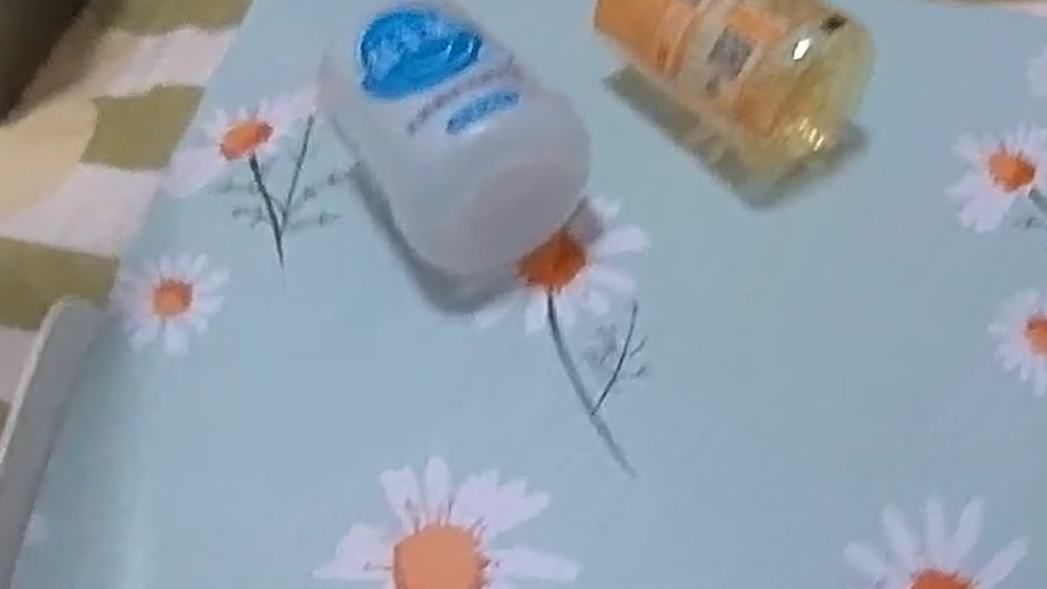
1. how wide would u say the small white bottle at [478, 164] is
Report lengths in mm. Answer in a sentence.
I'd say 54 millimeters.
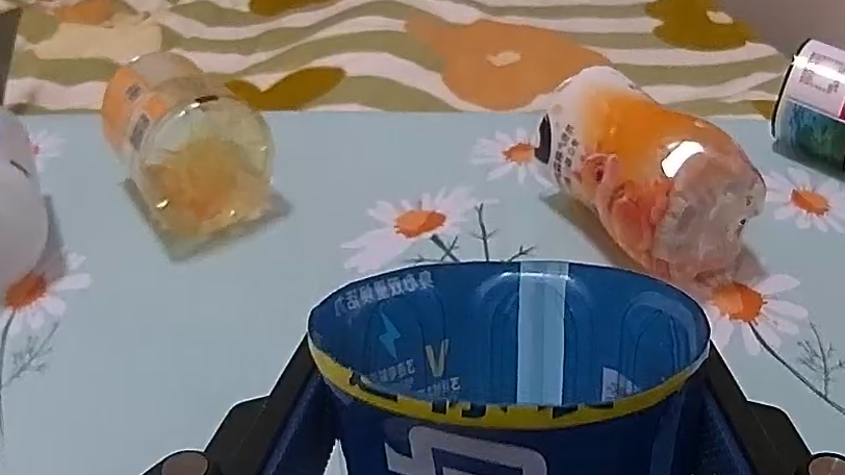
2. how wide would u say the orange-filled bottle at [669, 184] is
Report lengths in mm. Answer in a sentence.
I'd say 54 millimeters.
